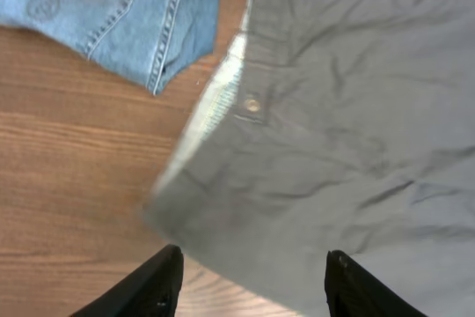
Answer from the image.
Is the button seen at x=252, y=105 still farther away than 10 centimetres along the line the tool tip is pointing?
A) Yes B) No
A) Yes
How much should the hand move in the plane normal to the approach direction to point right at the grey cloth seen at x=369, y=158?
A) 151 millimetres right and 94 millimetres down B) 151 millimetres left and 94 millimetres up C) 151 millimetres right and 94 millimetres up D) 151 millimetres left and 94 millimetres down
A) 151 millimetres right and 94 millimetres down
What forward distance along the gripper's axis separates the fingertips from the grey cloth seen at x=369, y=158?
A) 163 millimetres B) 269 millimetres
B) 269 millimetres
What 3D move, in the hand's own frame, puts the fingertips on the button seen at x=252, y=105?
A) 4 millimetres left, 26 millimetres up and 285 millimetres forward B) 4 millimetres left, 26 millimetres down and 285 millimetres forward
B) 4 millimetres left, 26 millimetres down and 285 millimetres forward
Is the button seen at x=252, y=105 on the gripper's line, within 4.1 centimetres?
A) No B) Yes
B) Yes
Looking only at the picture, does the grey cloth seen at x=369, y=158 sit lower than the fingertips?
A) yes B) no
B) no
